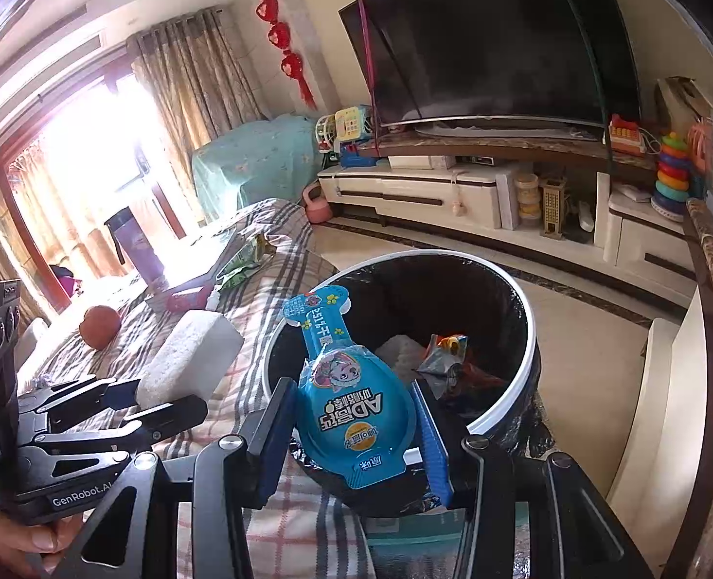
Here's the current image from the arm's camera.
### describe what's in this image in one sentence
Black gripper jaws hold a blue cartoon snack packet over a lined trash bin in a living room, with another gripper holding a white block on the left and a large TV in the background.

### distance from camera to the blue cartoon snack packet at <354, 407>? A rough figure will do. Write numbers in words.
ten centimetres

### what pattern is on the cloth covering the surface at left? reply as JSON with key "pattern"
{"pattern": "plaid"}

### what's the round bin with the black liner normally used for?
It's used for collecting trash.

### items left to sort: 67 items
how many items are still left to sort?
There are 67 items left to sort.

